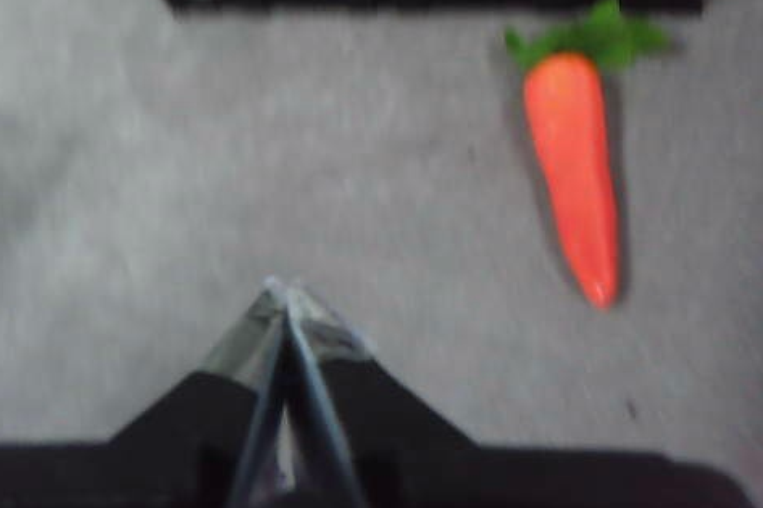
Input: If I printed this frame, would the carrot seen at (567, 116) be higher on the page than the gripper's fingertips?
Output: Yep.
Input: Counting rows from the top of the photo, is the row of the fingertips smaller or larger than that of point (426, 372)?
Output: The row number is smaller for the fingertips.
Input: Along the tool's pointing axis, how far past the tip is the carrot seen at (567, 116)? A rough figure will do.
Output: Estimated 25 centimeters.
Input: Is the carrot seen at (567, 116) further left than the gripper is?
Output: Nope
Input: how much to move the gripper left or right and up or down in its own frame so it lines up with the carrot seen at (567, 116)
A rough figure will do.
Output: Go 15 centimeters right and 4 centimeters down.
